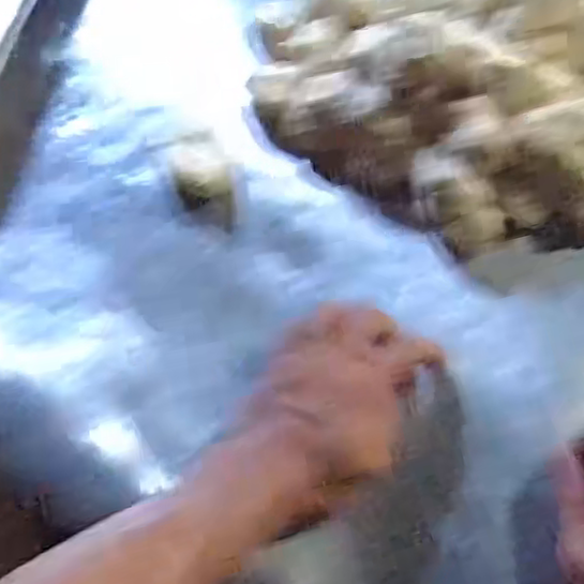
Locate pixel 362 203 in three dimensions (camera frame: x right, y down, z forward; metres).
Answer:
(0.054, -0.069, 0.551)

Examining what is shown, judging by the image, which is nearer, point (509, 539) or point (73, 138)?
point (509, 539)

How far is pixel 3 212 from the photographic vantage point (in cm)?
56.0

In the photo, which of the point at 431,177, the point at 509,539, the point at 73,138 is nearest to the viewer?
the point at 509,539

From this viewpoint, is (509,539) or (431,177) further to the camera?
(431,177)

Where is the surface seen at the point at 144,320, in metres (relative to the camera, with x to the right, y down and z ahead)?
(-0.110, 0.020, 0.557)

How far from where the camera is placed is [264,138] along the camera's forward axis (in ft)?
1.901

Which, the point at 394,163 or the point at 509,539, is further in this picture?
the point at 394,163

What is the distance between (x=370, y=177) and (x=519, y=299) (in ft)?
0.473

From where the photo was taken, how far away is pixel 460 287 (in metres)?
0.547

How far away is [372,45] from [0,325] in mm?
338

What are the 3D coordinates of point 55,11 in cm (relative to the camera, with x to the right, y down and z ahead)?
(-19.4, -23.0, 58.6)

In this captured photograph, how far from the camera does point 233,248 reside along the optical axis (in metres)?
0.565

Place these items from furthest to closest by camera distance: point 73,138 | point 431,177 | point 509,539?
point 73,138 > point 431,177 > point 509,539

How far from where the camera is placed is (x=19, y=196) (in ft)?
1.857

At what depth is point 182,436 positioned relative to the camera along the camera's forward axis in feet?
1.641

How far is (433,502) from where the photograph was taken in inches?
19.20

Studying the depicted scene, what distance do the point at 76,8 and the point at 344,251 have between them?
0.311 metres

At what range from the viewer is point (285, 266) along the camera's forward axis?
0.565 m

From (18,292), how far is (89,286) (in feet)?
0.163

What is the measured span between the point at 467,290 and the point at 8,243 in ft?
1.137

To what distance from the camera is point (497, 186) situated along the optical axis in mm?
518

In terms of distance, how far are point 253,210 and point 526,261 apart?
0.210 metres
